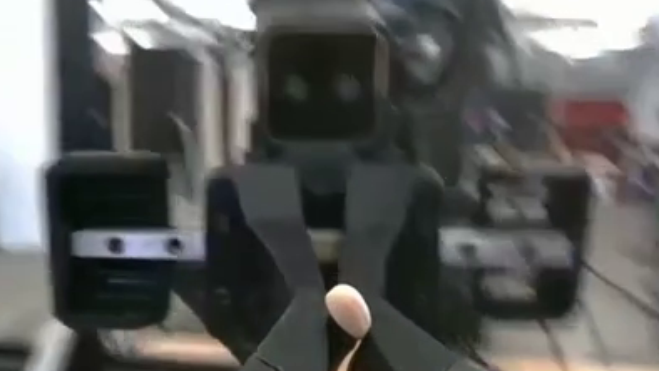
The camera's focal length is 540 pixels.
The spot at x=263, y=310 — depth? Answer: 15.5 cm
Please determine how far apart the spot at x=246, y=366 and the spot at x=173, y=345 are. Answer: 63.0 cm
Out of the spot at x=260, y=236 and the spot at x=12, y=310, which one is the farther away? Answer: the spot at x=12, y=310
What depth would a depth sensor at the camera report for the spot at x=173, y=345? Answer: 64.6 cm
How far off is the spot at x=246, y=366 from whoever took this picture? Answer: 6.9 cm
